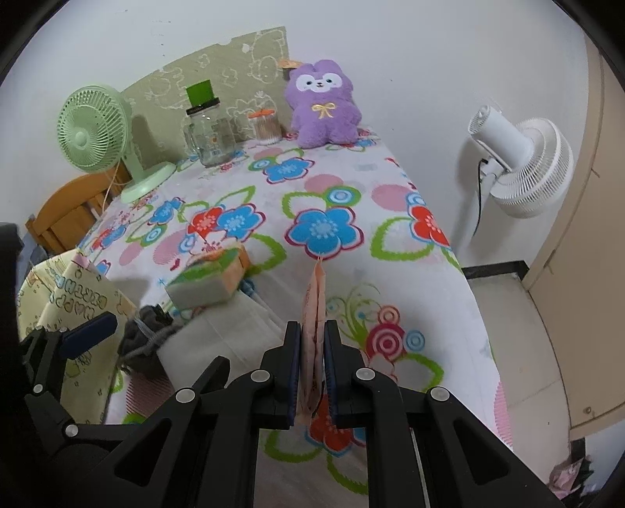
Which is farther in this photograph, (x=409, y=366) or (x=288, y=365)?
(x=409, y=366)

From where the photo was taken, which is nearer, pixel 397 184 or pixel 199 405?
pixel 199 405

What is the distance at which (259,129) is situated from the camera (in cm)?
45.9

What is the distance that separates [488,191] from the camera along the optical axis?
0.47 m

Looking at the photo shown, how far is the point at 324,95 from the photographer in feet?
1.22

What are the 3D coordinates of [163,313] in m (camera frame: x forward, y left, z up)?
(0.171, 0.123, -0.038)

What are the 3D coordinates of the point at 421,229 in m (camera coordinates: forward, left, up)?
(0.233, -0.117, 0.040)

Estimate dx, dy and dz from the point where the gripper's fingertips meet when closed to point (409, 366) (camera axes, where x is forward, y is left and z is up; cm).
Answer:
(1.7, -6.7, -3.1)

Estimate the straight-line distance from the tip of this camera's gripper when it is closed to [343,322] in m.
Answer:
0.06

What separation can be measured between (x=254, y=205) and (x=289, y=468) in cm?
29.4

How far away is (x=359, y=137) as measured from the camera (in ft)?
1.44

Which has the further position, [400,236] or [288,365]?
[400,236]

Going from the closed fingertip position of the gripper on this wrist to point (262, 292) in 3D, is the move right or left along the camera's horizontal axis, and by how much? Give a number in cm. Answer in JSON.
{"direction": "left", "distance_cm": 4.3}

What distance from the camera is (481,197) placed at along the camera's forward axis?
18.87 inches

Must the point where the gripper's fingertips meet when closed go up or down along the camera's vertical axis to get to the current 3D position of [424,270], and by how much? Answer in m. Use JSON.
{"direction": "up", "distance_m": 0.034}

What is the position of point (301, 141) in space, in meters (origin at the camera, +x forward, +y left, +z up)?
(0.417, 0.018, 0.242)

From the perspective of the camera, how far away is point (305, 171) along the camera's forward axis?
1.164ft

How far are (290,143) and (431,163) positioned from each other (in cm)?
41.2

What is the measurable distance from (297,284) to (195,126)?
0.41m

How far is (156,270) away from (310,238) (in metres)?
0.19

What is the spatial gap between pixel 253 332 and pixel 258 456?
0.290 ft

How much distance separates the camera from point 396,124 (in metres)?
0.51

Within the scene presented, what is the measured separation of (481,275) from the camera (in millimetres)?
977

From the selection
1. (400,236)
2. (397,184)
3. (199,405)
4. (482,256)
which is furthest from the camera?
(482,256)

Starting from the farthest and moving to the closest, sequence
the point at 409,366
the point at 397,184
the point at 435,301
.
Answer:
the point at 397,184, the point at 435,301, the point at 409,366

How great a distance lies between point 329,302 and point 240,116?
54.2 cm

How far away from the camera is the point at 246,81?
430mm
